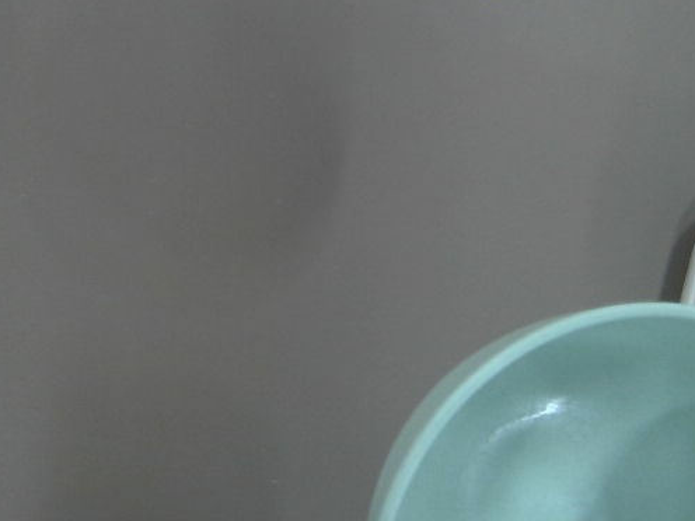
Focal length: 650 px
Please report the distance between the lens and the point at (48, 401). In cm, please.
That's 30.7 centimetres.
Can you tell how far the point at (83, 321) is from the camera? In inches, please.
Its depth is about 12.0 inches.
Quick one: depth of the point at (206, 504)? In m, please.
The camera is 0.331 metres from the point at (206, 504).
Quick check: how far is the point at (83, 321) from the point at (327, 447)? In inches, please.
roughly 5.4 inches
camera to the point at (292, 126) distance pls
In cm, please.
Somewhere near 31.7 centimetres.
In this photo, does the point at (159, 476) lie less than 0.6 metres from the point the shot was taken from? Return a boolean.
True
